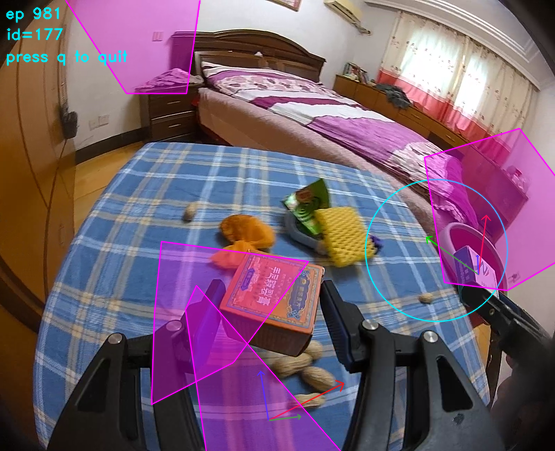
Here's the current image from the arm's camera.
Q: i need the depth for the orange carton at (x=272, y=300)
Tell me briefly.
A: 4.0 inches.
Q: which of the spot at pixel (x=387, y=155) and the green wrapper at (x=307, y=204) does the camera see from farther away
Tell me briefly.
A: The farther one is the spot at pixel (x=387, y=155).
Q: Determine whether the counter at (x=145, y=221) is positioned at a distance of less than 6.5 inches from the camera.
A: no
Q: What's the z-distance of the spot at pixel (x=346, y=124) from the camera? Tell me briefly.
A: I'd estimate 36.8 inches.
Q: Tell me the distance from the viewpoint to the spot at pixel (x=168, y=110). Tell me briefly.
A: 49.4 inches from the camera.
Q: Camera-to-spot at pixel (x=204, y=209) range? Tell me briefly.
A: Depth: 10.5 inches.
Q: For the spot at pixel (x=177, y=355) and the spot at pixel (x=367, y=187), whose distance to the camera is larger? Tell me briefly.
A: The spot at pixel (x=367, y=187) is the more distant one.
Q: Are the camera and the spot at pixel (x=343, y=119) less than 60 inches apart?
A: yes
